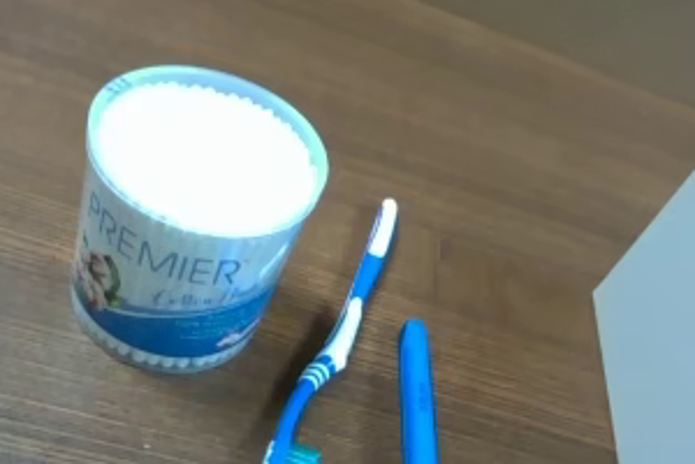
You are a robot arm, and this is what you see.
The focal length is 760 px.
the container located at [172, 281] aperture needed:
6.7 centimeters.
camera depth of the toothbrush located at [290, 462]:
25.4 centimeters.
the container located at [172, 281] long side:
10.8 centimeters.
